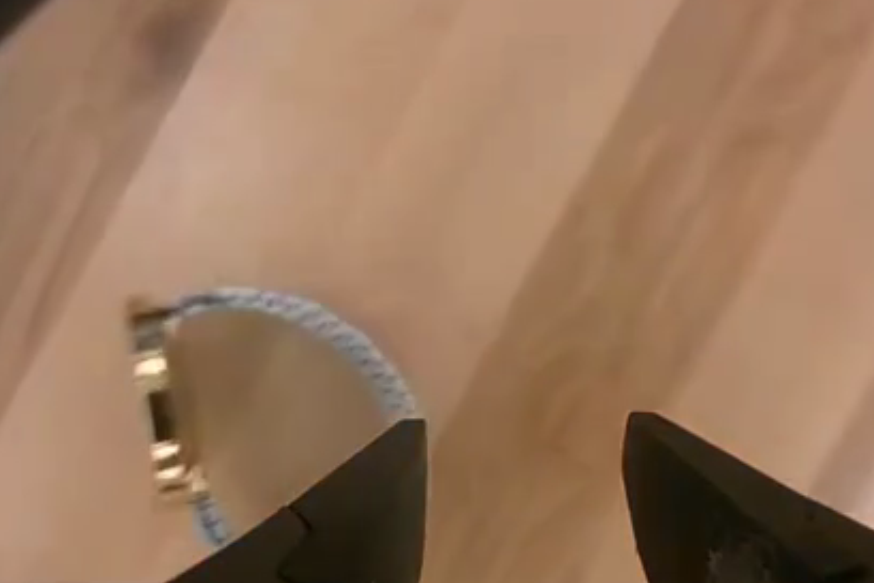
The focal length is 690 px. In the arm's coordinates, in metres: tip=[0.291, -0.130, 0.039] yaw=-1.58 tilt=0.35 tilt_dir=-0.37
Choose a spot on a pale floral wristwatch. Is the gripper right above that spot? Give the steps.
Pale floral wristwatch: pixel (244, 406)
Going straight down, the gripper lands at: (486, 400)
Offset right in the image: about -0.055 m
Offset up in the image: about -0.001 m
Image right, in the arm's axes = (cos(yaw), sin(yaw)) = (cos(-1.58), sin(-1.58)) = (-0.009, -1.000)
Image up, in the arm's axes = (-sin(yaw), cos(yaw)) = (1.000, -0.009)
Move = offset right * image right + offset up * image up = -0.055 * (-0.009, -1.000) + (-0.001) * (1.000, -0.009) = (-0.001, 0.055) m
Goal = tip + move = (0.291, -0.130) + (-0.001, 0.055) = (0.290, -0.075) m
Length of the move = sqrt((-0.001)^2 + 0.055^2) = 0.055 m
Lined up (within 0.02 m)? 0.055 >= 0.02, so no
